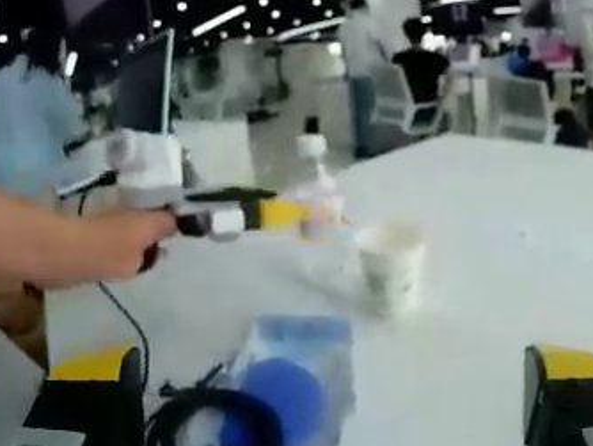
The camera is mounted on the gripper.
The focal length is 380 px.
Could you tell me whether the paper cup would fit into a gap 2.8 centimetres wide? (yes/no)

no

I want to know how far the paper cup is from the camera. In centimetres, please. Number only.

37.3

